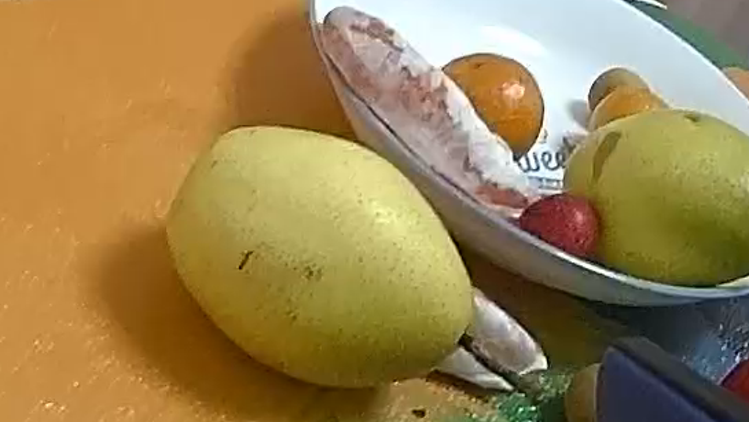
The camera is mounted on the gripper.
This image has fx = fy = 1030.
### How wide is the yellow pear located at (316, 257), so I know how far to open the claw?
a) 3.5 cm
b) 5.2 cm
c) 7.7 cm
c)

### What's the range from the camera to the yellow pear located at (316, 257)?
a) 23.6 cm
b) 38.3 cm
a)

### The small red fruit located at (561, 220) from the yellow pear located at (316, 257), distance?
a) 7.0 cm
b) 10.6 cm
b)

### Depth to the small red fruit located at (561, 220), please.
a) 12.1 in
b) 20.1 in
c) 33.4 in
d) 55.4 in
a)

